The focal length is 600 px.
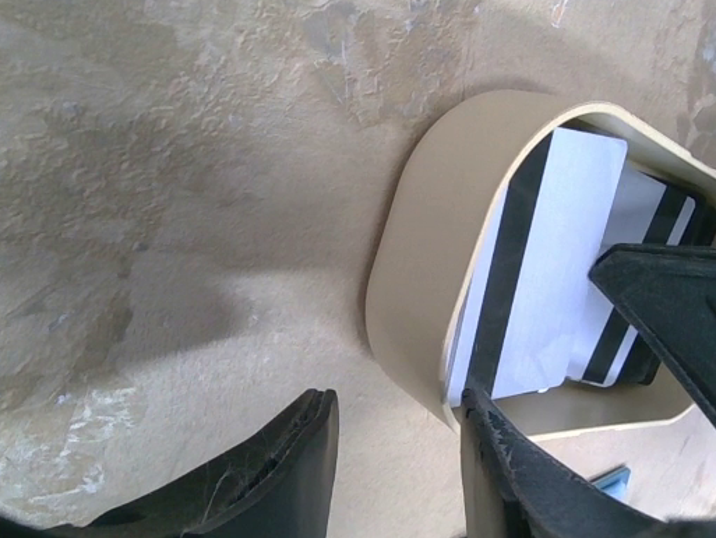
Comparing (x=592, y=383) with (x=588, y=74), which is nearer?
(x=588, y=74)

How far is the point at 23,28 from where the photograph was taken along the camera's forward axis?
0.119m

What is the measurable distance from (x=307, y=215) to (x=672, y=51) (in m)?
0.169

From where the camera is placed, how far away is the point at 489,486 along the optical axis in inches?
3.38

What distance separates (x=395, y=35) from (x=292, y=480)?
0.117 metres

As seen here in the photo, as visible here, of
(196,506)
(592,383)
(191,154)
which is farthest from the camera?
(592,383)

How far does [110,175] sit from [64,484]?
7.7 cm

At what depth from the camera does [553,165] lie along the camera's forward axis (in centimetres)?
16.6

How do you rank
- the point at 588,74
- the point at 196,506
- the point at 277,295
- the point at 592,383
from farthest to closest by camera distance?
the point at 592,383
the point at 588,74
the point at 277,295
the point at 196,506

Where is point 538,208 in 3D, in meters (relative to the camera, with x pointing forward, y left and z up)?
(0.169, -0.052, 0.017)

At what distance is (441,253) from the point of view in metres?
0.150

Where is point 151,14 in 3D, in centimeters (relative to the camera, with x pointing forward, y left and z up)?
(13.0, 4.1, 5.1)

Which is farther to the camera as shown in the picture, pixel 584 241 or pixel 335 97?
pixel 584 241

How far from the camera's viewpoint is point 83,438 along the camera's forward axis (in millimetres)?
150

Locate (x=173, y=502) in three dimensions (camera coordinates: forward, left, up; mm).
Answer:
(79, 23, -30)

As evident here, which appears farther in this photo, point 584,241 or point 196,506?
point 584,241

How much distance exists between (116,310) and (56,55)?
0.180 ft

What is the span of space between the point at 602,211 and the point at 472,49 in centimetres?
6.5

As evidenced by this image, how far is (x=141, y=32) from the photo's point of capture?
0.425 ft

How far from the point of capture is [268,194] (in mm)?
156

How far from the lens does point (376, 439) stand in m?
0.208

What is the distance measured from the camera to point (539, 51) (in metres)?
0.191

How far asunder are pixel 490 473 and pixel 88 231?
9.9 cm
